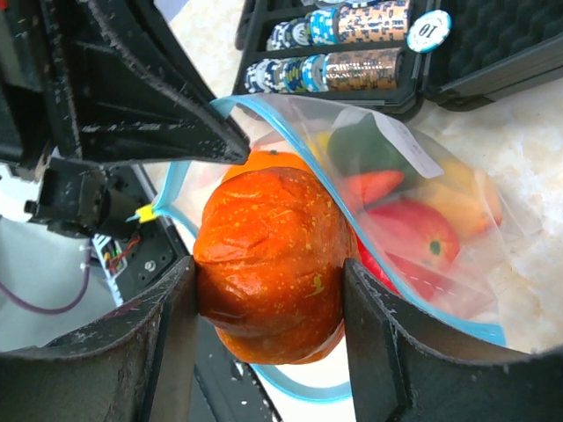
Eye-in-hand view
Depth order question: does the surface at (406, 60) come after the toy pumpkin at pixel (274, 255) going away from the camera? Yes.
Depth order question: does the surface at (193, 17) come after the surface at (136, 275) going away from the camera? Yes.
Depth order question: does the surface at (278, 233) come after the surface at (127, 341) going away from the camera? Yes.
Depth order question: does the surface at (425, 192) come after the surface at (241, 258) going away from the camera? Yes.
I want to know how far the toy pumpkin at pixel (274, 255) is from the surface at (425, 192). 12.9 centimetres.
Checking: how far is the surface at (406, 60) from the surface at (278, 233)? 29.6 centimetres.
